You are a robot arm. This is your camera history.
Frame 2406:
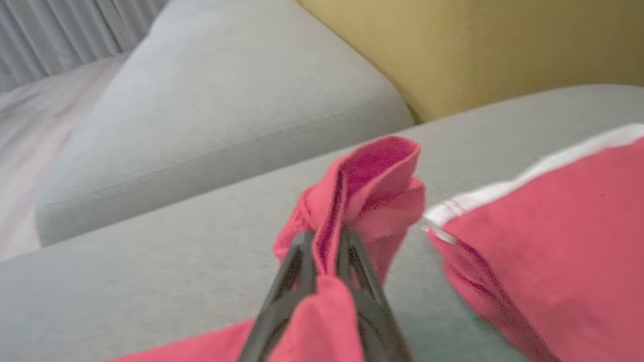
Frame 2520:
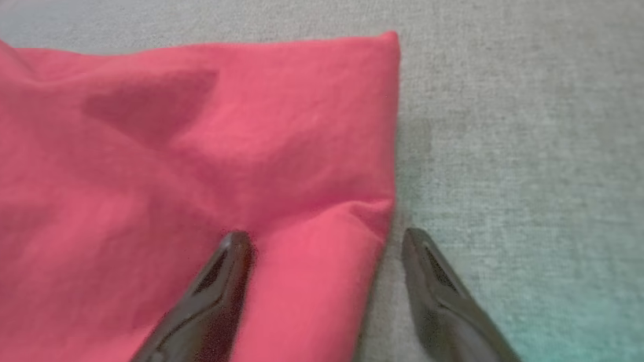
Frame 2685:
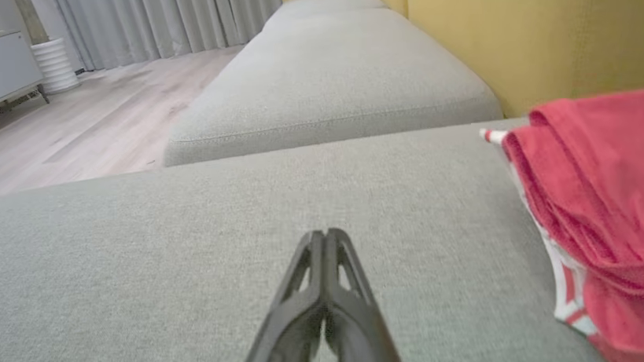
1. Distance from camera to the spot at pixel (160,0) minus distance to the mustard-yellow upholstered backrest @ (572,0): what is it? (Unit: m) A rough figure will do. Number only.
2.89
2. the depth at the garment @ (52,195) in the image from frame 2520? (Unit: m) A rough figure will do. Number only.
0.10
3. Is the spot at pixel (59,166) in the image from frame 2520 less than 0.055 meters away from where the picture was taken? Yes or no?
no
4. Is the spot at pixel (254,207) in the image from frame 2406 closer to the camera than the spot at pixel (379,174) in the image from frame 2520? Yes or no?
no
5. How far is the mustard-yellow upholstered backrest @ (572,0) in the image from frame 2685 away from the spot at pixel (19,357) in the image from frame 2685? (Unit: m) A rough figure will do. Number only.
0.63
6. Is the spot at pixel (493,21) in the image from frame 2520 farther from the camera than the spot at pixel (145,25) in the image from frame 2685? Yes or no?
no
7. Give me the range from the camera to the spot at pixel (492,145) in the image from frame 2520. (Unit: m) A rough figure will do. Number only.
0.11
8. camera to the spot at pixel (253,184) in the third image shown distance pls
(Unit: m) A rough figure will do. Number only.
0.33
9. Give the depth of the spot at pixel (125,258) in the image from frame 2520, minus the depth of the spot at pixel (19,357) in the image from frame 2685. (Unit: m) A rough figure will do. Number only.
-0.11
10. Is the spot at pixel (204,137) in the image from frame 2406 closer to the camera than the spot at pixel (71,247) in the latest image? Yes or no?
no
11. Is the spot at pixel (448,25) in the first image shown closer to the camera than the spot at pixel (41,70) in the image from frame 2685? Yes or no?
yes
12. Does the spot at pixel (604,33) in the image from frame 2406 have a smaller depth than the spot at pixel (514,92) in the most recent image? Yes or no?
yes
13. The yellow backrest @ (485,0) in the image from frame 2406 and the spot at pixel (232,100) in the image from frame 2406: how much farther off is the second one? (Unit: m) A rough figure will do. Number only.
0.14
